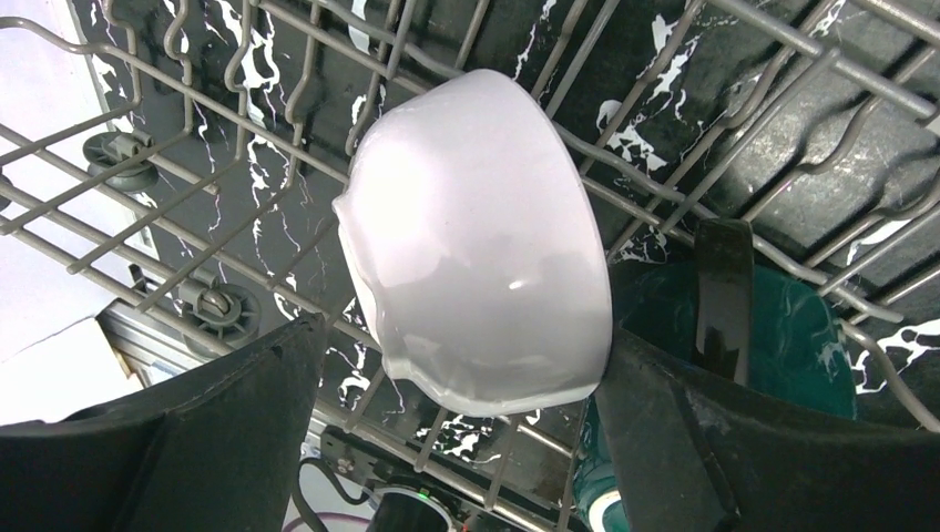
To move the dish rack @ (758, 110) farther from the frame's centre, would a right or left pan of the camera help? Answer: left
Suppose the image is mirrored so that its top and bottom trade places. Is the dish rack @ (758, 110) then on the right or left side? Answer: right
